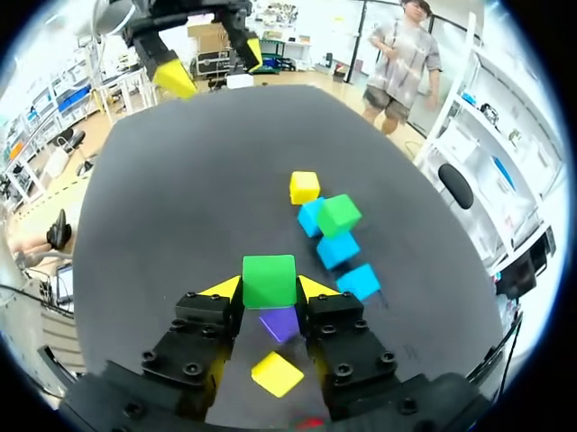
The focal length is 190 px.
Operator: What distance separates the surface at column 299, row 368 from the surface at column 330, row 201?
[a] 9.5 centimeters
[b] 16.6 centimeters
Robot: [b] 16.6 centimeters
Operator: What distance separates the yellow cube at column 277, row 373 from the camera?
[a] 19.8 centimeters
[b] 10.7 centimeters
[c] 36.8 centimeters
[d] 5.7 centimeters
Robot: [b] 10.7 centimeters
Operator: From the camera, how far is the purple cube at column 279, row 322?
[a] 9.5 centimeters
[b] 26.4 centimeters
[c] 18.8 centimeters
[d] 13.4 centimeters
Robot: [d] 13.4 centimeters
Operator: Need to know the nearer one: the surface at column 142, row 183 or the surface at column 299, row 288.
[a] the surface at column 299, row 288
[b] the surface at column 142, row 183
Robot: [a] the surface at column 299, row 288
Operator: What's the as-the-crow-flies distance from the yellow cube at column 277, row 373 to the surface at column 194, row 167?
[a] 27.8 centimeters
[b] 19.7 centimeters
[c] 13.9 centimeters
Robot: [a] 27.8 centimeters
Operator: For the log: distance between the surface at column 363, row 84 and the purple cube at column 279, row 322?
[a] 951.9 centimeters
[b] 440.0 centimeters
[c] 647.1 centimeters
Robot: [b] 440.0 centimeters
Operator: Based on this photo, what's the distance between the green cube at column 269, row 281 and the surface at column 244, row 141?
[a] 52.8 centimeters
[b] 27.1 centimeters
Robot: [b] 27.1 centimeters
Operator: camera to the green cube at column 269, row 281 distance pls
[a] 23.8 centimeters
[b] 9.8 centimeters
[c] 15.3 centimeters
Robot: [b] 9.8 centimeters
